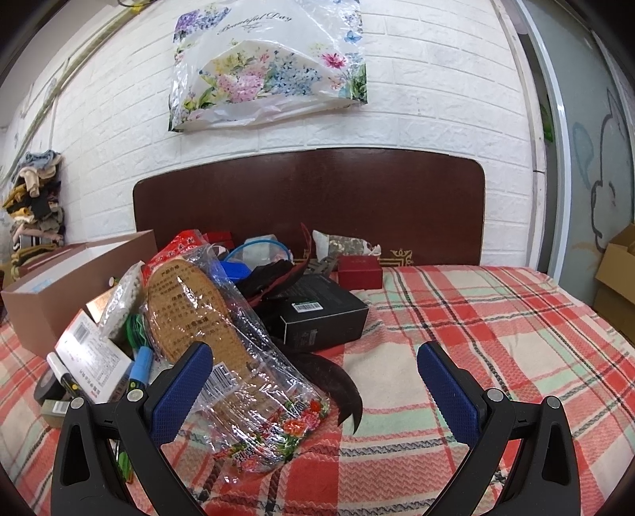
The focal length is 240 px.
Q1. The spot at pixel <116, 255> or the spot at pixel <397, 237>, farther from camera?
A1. the spot at pixel <397, 237>

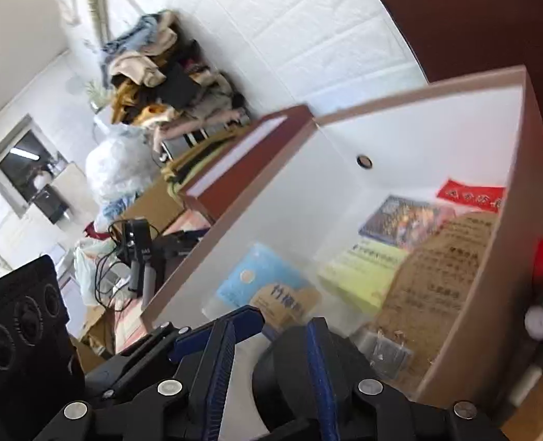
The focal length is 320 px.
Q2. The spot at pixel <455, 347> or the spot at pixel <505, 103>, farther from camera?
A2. the spot at pixel <505, 103>

